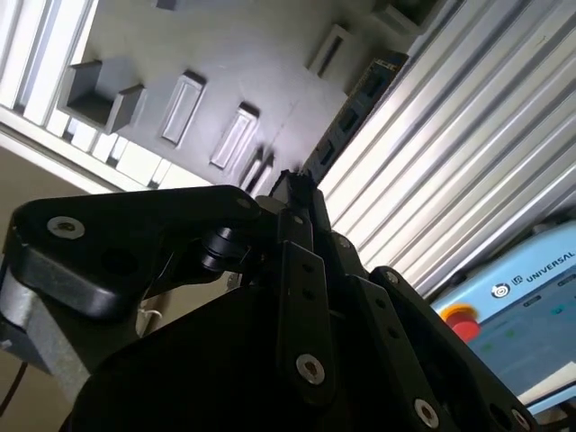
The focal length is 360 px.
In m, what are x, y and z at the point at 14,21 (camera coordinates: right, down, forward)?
(-0.199, -0.142, 0.259)

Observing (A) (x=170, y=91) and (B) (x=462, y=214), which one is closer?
(A) (x=170, y=91)

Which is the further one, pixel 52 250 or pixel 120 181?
pixel 120 181

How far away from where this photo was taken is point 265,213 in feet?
0.385

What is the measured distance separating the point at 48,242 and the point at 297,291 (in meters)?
0.051

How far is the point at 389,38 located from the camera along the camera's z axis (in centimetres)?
25.7

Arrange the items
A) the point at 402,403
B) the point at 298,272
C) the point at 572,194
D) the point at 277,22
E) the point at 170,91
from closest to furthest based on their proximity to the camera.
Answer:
the point at 402,403 → the point at 298,272 → the point at 277,22 → the point at 170,91 → the point at 572,194

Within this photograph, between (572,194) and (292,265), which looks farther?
(572,194)

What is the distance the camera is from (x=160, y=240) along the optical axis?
0.270 ft

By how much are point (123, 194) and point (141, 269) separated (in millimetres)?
24

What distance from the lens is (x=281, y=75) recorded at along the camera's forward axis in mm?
270

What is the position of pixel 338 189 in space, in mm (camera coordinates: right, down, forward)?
(47, -23, 323)

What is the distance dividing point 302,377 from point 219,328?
0.021 metres

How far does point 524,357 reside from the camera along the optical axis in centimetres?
38.6

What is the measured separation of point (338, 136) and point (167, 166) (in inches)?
8.09

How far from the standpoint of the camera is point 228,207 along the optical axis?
0.102 m

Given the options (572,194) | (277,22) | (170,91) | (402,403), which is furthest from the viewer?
(572,194)

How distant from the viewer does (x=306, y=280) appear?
87mm

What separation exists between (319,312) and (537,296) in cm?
36.4

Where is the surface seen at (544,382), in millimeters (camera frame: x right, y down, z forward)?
(295, 193, 405)

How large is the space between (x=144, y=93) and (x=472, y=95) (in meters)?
0.259

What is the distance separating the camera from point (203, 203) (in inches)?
3.87

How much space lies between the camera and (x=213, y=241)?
10.3cm
